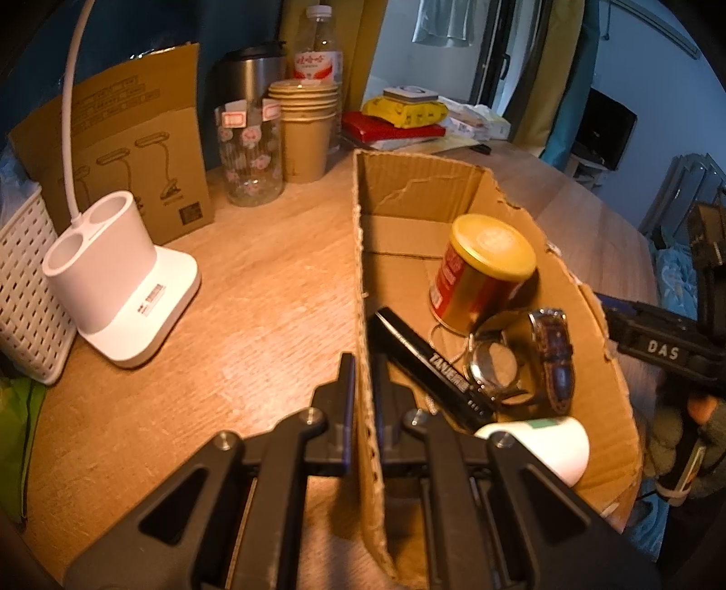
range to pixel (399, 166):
8.6 inches.
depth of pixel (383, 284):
7.9 inches.
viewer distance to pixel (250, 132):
7.9 inches.
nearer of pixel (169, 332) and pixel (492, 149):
Pixel (169, 332).
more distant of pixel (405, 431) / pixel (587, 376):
Pixel (587, 376).
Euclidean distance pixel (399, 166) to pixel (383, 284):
4.1 inches.
